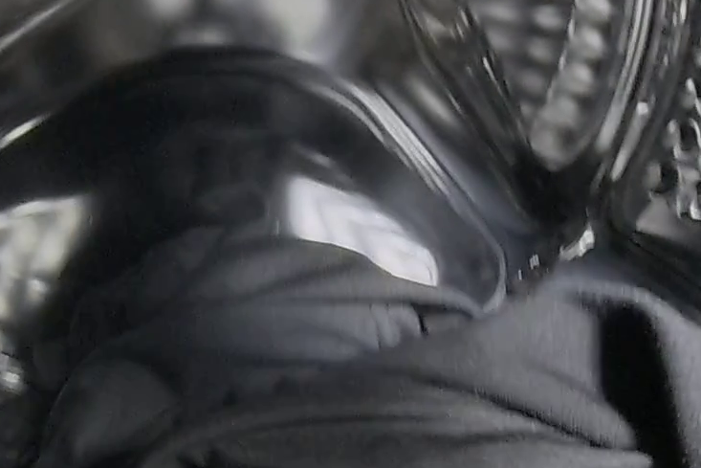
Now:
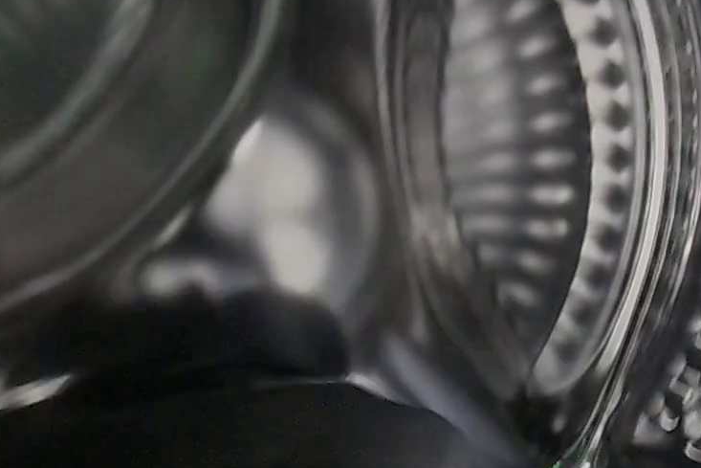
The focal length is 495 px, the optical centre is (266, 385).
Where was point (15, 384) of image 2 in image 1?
[34, 119]
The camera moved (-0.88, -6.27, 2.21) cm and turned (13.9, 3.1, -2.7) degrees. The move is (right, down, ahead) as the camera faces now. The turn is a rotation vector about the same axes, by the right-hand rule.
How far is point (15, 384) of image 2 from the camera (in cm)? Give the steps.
Same point in image 1: (34, 119)
Lens distortion: too large to triangulate
Depth by eye ≈ 15.5 cm
